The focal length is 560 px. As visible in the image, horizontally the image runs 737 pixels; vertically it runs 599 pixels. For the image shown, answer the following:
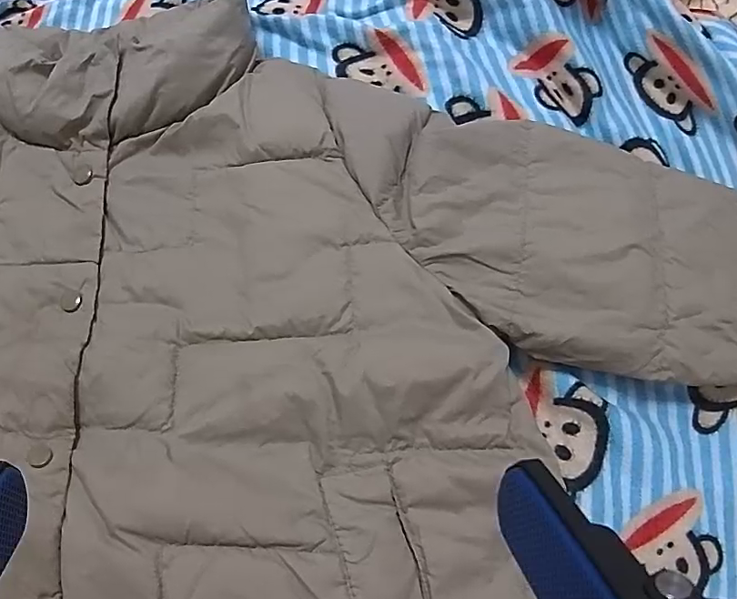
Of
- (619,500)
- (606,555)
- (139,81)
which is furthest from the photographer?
(139,81)

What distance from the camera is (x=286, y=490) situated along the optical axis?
0.27 m

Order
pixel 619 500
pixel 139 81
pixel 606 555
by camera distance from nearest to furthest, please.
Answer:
1. pixel 606 555
2. pixel 619 500
3. pixel 139 81

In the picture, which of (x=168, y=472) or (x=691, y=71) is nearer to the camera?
(x=168, y=472)

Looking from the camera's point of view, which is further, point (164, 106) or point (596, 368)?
point (164, 106)

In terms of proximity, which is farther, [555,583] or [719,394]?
[719,394]

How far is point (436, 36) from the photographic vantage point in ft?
1.36

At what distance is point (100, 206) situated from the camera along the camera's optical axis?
345mm

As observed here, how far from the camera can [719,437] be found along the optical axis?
30.7cm

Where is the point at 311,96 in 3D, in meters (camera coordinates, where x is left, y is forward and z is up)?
(0.036, 0.378, 0.143)

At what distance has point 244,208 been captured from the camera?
34.5cm

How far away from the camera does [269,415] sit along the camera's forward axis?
28.5cm

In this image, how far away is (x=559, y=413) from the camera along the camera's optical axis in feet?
1.05

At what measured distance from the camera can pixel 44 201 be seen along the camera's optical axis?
1.112 ft

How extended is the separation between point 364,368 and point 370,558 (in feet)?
0.33

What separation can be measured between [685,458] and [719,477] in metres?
0.03

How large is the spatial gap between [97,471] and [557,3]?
1.576ft

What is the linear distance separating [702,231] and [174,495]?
1.223 feet

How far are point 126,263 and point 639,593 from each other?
0.33 meters

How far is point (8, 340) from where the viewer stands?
0.931 ft

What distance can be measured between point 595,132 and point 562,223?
12.1cm

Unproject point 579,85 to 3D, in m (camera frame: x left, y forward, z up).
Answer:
(-0.174, 0.404, 0.168)

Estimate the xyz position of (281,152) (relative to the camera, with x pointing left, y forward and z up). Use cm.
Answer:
(5.5, 35.9, 9.7)
